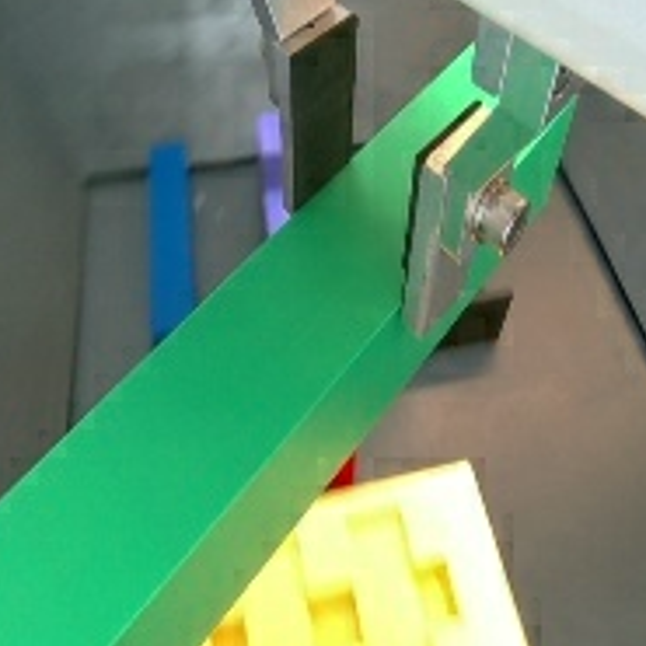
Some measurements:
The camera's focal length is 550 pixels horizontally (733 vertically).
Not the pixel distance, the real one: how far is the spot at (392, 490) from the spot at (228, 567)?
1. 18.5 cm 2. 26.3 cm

2

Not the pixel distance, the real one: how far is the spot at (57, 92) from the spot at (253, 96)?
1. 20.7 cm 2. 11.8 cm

1

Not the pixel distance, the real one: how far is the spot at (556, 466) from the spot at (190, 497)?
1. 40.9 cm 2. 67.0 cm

1

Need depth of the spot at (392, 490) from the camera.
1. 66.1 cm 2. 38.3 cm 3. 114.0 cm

2

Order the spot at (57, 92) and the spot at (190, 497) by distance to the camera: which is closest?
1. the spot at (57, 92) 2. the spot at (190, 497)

2

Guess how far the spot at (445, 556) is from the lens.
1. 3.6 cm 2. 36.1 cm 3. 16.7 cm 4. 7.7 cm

2

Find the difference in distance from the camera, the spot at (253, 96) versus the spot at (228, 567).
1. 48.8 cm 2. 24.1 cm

1

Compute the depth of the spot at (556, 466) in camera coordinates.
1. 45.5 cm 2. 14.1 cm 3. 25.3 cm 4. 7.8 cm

1

